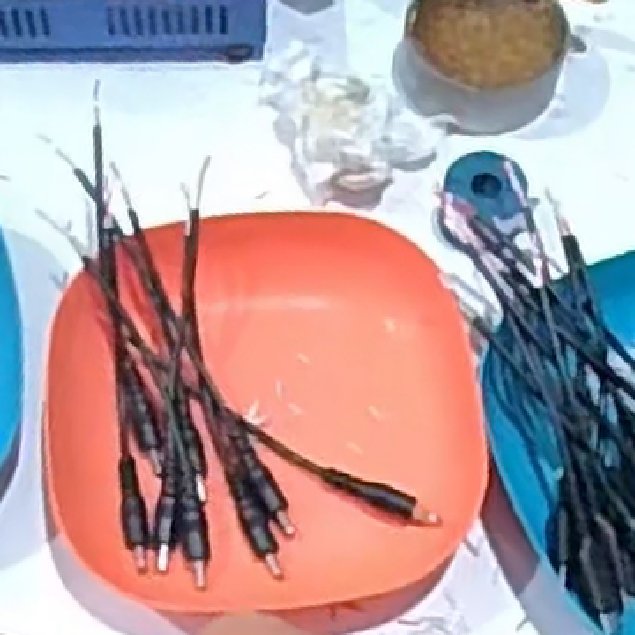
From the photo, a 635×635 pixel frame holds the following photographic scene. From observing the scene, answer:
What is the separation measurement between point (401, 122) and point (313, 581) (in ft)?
0.615

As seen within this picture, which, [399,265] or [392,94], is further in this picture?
[392,94]

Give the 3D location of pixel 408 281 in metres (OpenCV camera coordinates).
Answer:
(0.031, -0.013, 0.450)

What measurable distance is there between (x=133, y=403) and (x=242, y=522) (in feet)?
0.183

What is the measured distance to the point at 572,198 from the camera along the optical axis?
50.3 centimetres

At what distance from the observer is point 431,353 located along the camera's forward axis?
443mm

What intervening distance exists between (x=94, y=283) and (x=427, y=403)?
120 mm

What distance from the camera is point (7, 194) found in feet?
1.613

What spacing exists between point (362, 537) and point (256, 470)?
4.1cm

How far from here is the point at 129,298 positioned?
17.69 inches

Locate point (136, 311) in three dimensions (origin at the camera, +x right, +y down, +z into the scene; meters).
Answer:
(-0.062, -0.002, 0.449)

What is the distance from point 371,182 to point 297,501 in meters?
0.124

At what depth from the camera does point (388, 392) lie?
0.447 meters

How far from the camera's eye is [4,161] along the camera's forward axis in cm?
50.7

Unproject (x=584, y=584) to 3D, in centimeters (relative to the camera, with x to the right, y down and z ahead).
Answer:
(8.2, 8.2, 41.2)

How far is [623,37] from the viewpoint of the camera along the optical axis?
1.777ft

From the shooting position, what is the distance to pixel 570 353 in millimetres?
445

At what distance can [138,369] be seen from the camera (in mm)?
443

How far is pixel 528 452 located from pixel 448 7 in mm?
192
